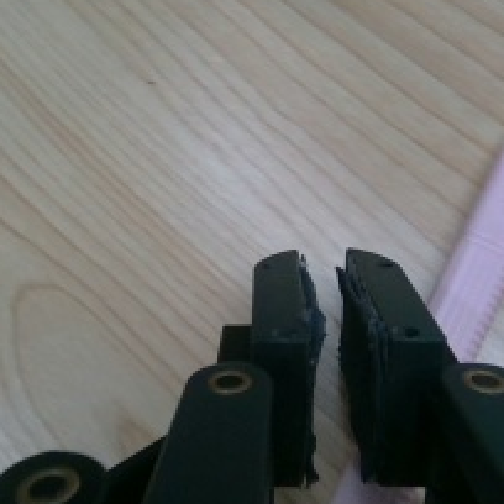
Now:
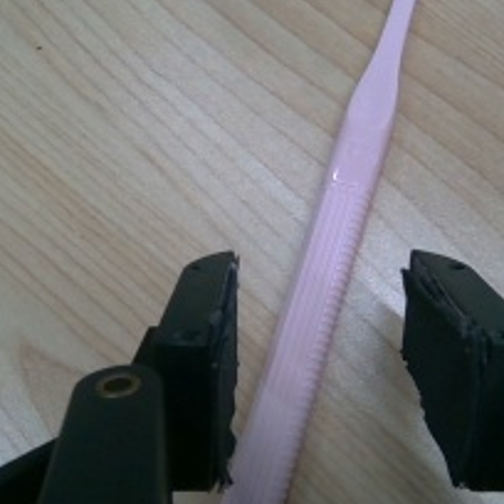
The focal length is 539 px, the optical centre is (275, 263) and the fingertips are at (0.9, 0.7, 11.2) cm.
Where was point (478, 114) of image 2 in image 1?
out of view
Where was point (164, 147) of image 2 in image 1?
[291, 195]
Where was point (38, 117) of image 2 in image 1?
[147, 155]
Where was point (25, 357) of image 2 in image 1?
[125, 432]
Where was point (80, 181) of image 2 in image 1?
[193, 229]
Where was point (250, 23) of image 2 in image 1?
[387, 65]
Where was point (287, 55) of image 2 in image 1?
[431, 101]
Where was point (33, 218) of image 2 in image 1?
[138, 268]
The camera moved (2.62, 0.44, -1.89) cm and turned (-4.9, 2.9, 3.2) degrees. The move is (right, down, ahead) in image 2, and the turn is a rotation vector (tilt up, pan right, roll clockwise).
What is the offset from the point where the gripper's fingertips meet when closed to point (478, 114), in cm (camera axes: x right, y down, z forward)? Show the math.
In image 1: out of view, so can't triangulate
Depth by eye ≈ 13.9 cm
Right of the camera = (x - centre x) * depth / focal length = (478 - 275) * 13.9 / 539 = 5.2 cm
Down from the camera = (y - centre y) * depth / focal length = (114 - 263) * 13.9 / 539 = -3.8 cm
Offset = (right, down, depth) - fingertips = (5.2, -3.8, 13.9) - (0.9, 0.7, 11.2) = (4.3, -4.5, 2.7) cm
Would the fingertips close on that exact spot? no
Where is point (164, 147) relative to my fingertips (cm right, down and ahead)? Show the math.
In image 1: (291, 195)
Lens distortion: small
With the camera's turn undone = (291, 195) rotated by (4.9, -2.9, -3.2) degrees = (259, 148)
Disparity in x = 259 - 164 = 95 px
Pixels from centre = 259 - 275 = -16 px
Depth = (focal length * move right - pixels from centre * move ahead) / disparity = (539 * 2.62 - (-16) * (-1.89)) / 95 = (1412.18 - 30.24) / 95 = 1381.94 / 95 = 14.5 cm
Right of the camera = (x - centre x) * depth / focal length = (164 - 275) * 14.5 / 539 = -3.0 cm
Down from the camera = (y - centre y) * depth / focal length = (147 - 263) * 14.5 / 539 = -3.1 cm
Offset = (right, down, depth) - fingertips = (-3.0, -3.1, 14.5) - (0.9, 0.7, 11.2) = (-3.9, -3.8, 3.3) cm
Would the fingertips close on that exact spot? no
